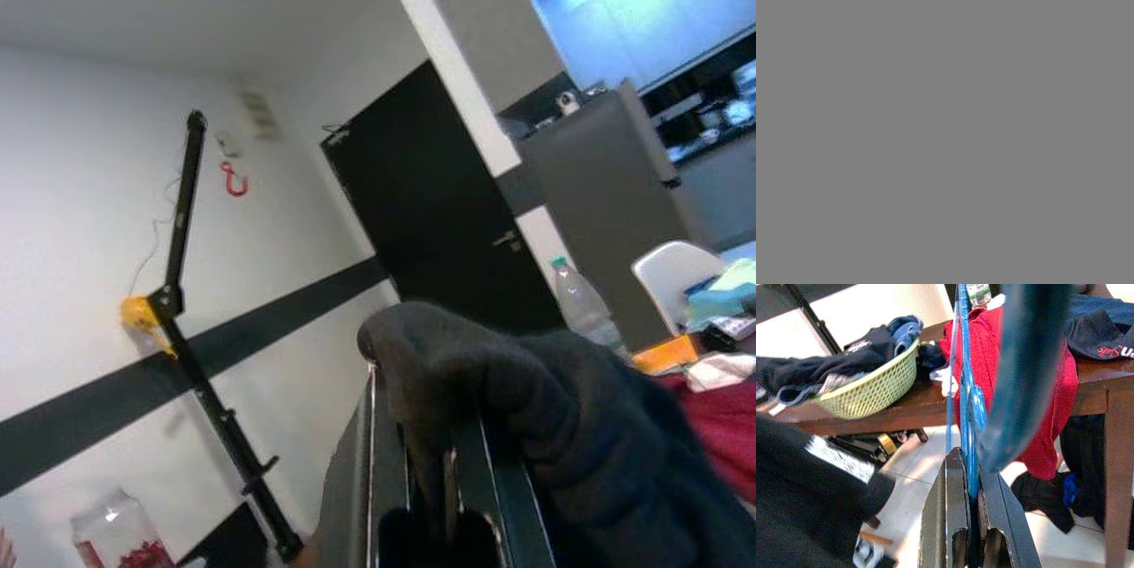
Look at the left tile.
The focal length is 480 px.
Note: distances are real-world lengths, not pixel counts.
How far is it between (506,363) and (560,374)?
1.5 centimetres

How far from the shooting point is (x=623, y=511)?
75mm

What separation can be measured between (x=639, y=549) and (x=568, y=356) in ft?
0.10

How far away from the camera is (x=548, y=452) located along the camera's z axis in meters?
0.07

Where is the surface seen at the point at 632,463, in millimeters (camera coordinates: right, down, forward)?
(39, 29, 76)

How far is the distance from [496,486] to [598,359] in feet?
0.10

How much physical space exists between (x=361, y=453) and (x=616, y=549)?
0.04 meters

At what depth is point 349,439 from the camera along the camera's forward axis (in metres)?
0.08

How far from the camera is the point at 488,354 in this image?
0.254 ft

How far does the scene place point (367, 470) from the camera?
0.07 metres

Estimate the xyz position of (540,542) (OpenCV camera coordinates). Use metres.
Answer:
(0.020, 0.034, 0.062)

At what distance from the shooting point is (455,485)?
68mm

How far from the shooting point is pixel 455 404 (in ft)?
0.25

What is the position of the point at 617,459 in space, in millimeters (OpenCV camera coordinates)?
(37, 28, 76)

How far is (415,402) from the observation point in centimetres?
7.5

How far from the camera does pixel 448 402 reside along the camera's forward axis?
0.245 ft

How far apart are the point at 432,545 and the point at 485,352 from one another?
29 millimetres
